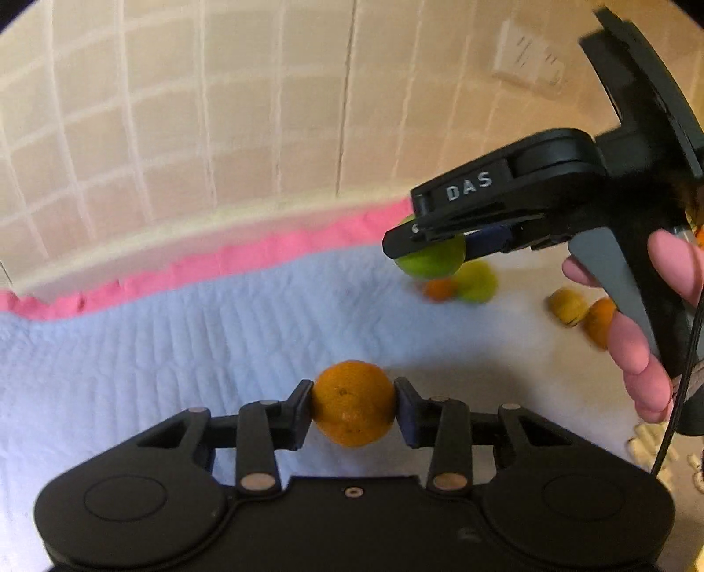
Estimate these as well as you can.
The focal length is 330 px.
Locate a blue quilt and estimate the distance from the camera (cm).
(185,335), 24.9 centimetres
At what distance from the camera does the green fruit at (434,262) appear (cm)? Answer in a sentence.
The range from the camera to the green fruit at (434,262) is 20.1 centimetres.
